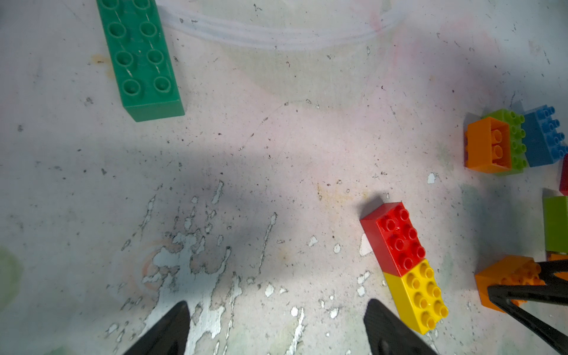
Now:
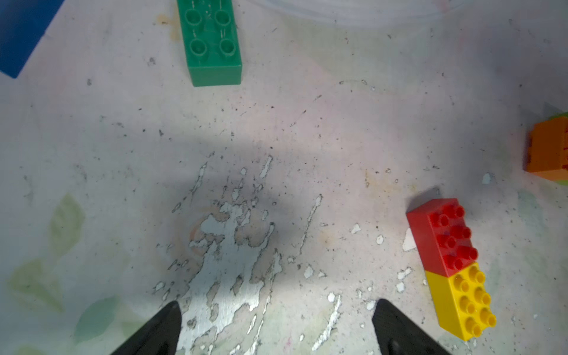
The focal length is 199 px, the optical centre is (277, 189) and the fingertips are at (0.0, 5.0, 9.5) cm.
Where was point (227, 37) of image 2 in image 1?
[161, 74]
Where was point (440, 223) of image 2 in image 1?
[387, 227]
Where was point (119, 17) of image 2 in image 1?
[50, 59]
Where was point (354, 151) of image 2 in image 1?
[305, 167]
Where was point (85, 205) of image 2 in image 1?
[23, 256]
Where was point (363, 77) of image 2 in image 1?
[307, 97]
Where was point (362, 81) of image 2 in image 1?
[306, 100]
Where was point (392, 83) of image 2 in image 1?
[336, 100]
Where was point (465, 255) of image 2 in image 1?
[413, 254]
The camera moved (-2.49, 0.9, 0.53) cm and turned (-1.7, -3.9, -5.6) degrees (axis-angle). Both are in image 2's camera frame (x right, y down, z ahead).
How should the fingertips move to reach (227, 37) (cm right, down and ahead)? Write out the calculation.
Same point in image 1: (161, 74)
Lens distortion: small
Without the rotation = (161, 74) rotated by (1.7, 3.9, 5.6) degrees = (188, 60)
Parallax in x = 188 - 227 = -39 px
Pixels from centre = 188 - 277 = -89 px
Depth = (focal length * move right - pixels from centre * move ahead) / parallax = (199 * (-2.49) - (-89) * 0.53) / (-39) = (-495.51 - (-47.17)) / (-39) = -448.34 / (-39) = 11.5 cm
Right of the camera ~ -2.9 cm
Down from the camera ~ -8.2 cm
Offset = (right, down, depth) - fingertips = (-2.9, -8.2, 11.5) - (0.0, 5.0, 9.5) = (-2.9, -13.2, 2.0) cm
Between the fingers? no
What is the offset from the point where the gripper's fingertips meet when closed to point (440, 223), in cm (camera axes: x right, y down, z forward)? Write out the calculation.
Same point in image 1: (387, 227)
Lens distortion: small
Without the rotation = (387, 227) rotated by (1.7, 3.9, 5.6) degrees = (400, 234)
Parallax in x = 400 - 440 = -40 px
Pixels from centre = 400 - 277 = 123 px
Depth = (focal length * move right - pixels from centre * move ahead) / parallax = (199 * (-2.49) - 123 * 0.53) / (-40) = (-495.51 - 65.19) / (-40) = -560.7 / (-40) = 14.0 cm
Right of the camera ~ 11.4 cm
Down from the camera ~ 2.2 cm
Offset = (right, down, depth) - fingertips = (11.4, 2.2, 14.0) - (0.0, 5.0, 9.5) = (11.4, -2.8, 4.5) cm
Between the fingers? no
